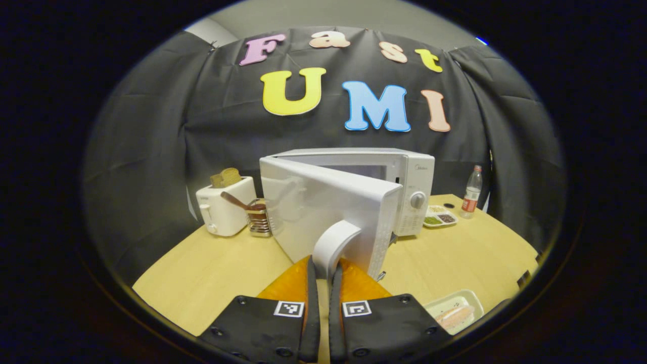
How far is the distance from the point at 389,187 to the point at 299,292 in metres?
0.103

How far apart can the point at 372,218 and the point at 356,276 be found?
0.052 m

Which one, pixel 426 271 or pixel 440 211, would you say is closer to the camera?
pixel 426 271

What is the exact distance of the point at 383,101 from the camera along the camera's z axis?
699 millimetres

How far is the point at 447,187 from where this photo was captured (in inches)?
31.02

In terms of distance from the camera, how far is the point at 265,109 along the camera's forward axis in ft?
2.228

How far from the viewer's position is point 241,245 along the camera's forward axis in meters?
0.404

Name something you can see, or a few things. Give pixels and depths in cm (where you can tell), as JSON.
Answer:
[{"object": "pale rectangular tray", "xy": [452, 314]}, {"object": "white microwave", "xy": [412, 172], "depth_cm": 34.4}, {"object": "plastic bottle", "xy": [470, 192]}, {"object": "white toaster", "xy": [222, 205], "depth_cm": 40.7}]

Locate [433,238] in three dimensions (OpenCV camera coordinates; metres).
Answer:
(0.342, 0.184, 0.394)

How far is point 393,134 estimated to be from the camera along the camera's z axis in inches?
29.63

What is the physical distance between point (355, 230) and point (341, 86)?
0.835 metres

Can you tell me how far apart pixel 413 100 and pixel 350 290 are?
1.007 metres

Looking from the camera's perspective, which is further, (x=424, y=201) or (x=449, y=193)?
(x=449, y=193)

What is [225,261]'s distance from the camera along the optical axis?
1.065ft

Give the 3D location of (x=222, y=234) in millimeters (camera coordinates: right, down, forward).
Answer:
(-329, 178, 427)

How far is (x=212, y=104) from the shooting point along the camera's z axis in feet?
2.051

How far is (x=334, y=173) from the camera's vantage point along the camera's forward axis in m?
0.164

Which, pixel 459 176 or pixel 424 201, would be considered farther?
pixel 459 176
